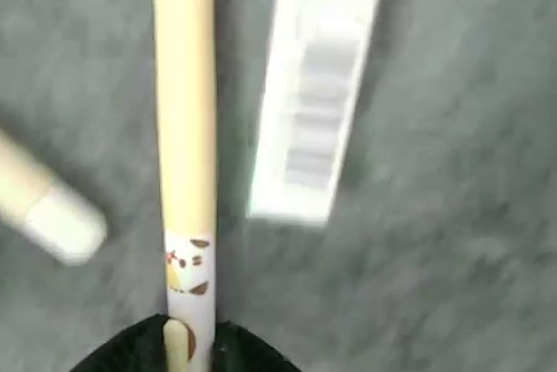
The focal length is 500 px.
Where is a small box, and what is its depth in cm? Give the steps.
Position in the image: (318, 99)
Edge pixels: (262, 95), (354, 107)
Size in the image = √((354 − 262)² + (107 − 95)²) = 93 px
True size ≈ 1.6 cm
Depth = focal length × true size / size in the image = 500 × 1.6 / 93 = 8.6 cm
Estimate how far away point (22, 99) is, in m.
0.101
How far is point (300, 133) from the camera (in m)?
0.089
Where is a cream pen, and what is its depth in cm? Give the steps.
Position in the image: (188, 143)
Edge pixels: (165, 244), (215, 243)
Size in the image = √((215 − 165)² + (244 − 243)²) = 50 px
True size ≈ 1.0 cm
Depth = focal length × true size / size in the image = 500 × 1.0 / 50 = 10.0 cm
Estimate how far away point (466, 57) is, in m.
0.098
